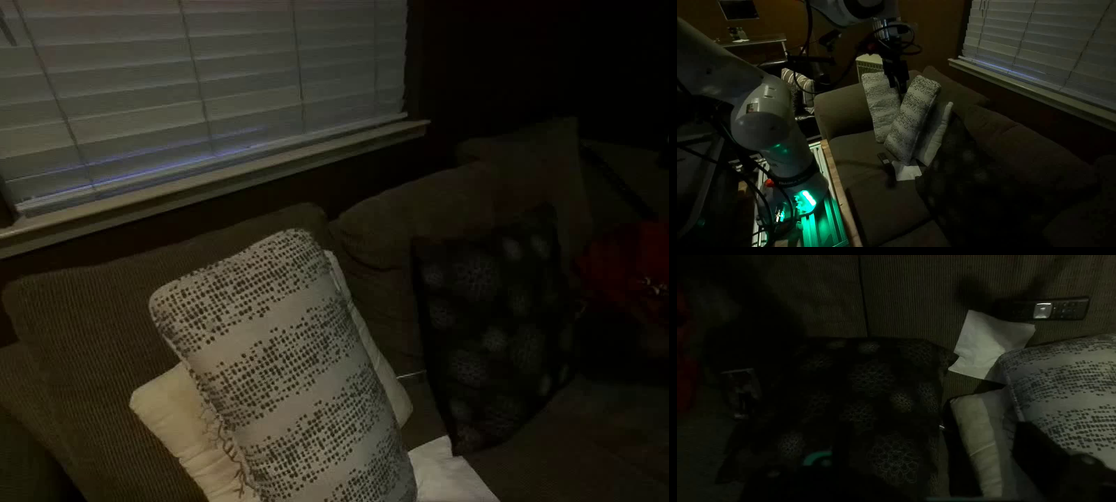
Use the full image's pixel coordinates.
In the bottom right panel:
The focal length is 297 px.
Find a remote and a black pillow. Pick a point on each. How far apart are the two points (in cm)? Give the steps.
Remote: pixel (1060, 309), depth ~ 65.9 cm
Black pillow: pixel (872, 379), depth ~ 62.6 cm
Gap across the image ~ 44.6 cm
Depth gap = 65.9 - 62.6 = 3.3 cm
Distance = sqrt(gap across the image**2 + depth gap**2) = sqrt(44.6**2 + 3.3**2) = 44.7 cm
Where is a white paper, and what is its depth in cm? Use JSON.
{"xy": [983, 345], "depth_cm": 73.1}
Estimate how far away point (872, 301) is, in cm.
74.0
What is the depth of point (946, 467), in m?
0.775
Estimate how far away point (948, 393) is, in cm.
80.8
